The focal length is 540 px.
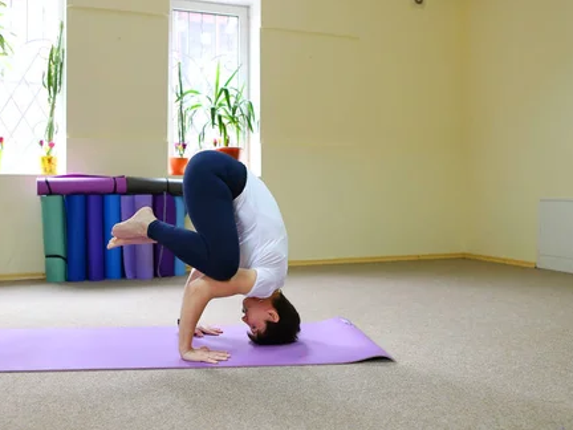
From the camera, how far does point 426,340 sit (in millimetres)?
2330

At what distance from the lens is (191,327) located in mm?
1933

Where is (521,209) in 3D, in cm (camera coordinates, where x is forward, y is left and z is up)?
(482, -202, 6)

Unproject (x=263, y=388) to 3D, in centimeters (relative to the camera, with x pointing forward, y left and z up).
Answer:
(170, 8, -54)

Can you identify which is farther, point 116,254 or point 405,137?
point 405,137

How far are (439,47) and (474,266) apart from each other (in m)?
2.12

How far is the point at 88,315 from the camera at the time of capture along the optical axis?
8.68 ft

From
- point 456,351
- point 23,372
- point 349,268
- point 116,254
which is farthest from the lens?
point 349,268

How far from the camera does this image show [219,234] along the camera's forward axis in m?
1.85

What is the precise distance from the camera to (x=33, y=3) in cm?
403

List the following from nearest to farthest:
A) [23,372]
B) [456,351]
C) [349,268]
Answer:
[23,372] → [456,351] → [349,268]

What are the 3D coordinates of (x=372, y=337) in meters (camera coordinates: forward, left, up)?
(2.36, -0.36, -0.53)

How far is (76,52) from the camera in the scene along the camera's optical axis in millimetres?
3874

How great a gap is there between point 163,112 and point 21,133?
3.61 feet

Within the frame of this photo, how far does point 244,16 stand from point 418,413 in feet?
13.1

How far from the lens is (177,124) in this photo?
4429 millimetres

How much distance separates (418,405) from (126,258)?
8.79 feet

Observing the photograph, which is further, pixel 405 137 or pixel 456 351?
pixel 405 137

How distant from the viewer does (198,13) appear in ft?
15.1

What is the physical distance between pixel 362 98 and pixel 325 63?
1.58 feet

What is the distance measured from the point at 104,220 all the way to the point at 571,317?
113 inches

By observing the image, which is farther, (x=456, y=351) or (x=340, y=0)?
(x=340, y=0)

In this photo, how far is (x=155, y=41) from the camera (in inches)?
162
